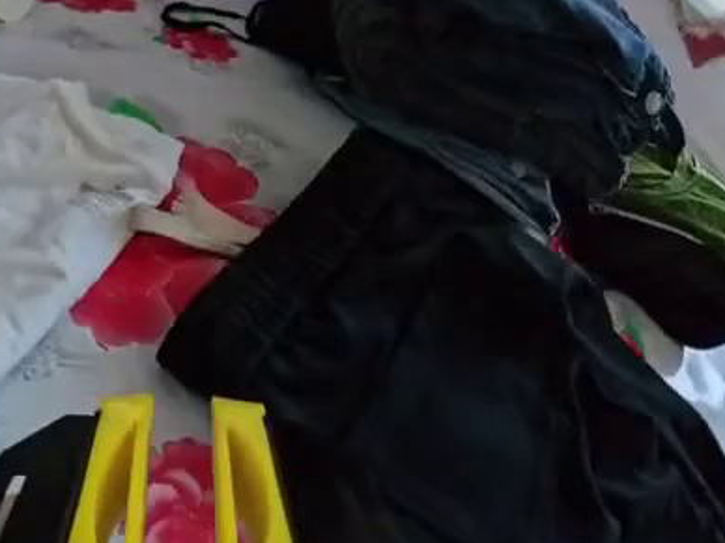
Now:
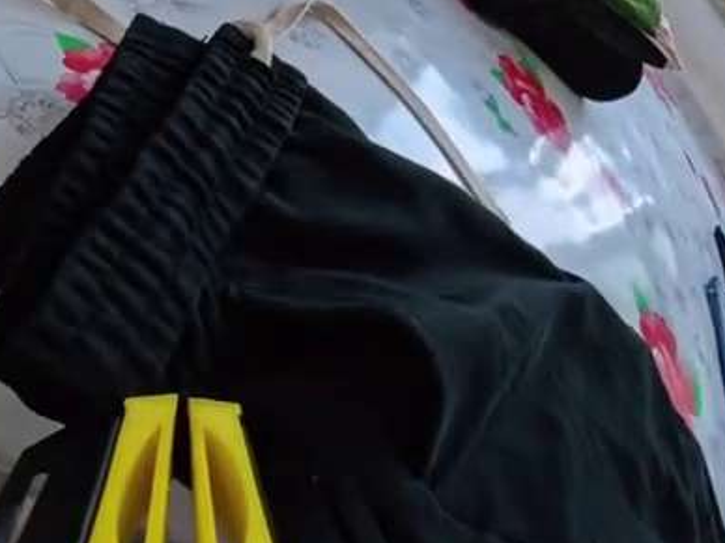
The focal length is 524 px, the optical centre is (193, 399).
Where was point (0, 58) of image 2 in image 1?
hidden
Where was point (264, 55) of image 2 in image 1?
out of view
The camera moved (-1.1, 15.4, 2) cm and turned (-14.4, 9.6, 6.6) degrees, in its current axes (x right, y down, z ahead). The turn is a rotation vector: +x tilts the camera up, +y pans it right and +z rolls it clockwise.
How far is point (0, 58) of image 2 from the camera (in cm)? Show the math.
Match in image 1: hidden, so can't triangulate
Depth ~ 21.7 cm
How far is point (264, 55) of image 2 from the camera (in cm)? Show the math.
Match in image 1: out of view, so can't triangulate
Depth ~ 19.9 cm
